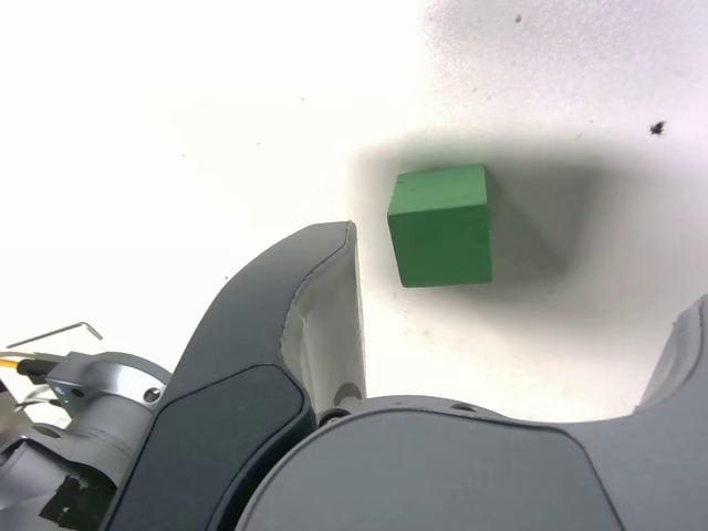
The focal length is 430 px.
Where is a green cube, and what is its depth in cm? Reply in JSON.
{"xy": [441, 226], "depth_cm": 17.5}
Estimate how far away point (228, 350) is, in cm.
7.9
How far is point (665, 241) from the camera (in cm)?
19.9
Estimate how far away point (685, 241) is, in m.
0.20
